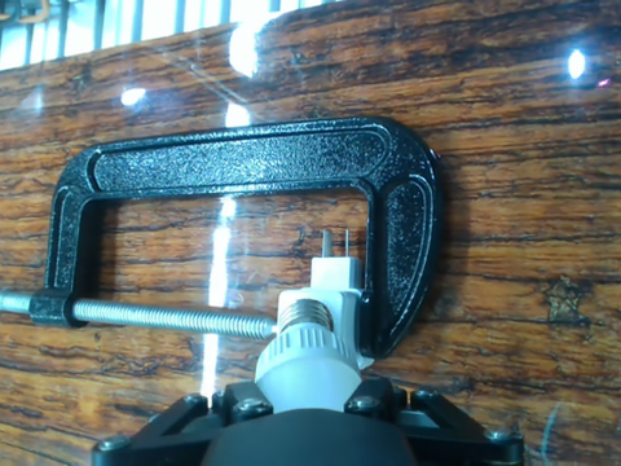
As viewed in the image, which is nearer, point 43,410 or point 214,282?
point 214,282

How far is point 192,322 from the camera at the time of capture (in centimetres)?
36.9

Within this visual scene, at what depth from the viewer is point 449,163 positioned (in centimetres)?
32.7

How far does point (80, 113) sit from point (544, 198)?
348 millimetres

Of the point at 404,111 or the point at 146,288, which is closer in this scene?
the point at 404,111

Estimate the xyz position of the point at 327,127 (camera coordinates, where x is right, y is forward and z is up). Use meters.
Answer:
(0.010, 0.349, 0.063)

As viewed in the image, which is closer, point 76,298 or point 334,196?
point 334,196

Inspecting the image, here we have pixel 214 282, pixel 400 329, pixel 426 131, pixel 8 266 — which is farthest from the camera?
pixel 8 266

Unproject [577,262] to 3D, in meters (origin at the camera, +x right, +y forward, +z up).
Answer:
(0.135, 0.294, -0.015)

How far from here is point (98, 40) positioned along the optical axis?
1.506 feet

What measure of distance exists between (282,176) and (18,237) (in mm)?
254

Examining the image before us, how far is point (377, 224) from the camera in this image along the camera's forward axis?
32.7cm

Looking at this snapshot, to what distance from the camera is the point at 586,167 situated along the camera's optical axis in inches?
11.66

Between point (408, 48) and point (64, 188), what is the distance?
0.271m

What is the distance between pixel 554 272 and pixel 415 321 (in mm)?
78

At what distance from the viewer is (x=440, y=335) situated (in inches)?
12.68

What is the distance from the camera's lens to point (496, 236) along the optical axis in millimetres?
313

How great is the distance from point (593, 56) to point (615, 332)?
140mm

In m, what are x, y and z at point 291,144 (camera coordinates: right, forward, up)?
(-0.012, 0.360, 0.055)

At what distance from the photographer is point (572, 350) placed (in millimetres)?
292

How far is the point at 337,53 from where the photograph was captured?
0.365 metres

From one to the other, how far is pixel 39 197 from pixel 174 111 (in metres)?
0.144

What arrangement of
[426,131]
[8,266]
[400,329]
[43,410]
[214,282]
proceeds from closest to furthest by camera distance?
[400,329] < [426,131] < [214,282] < [43,410] < [8,266]
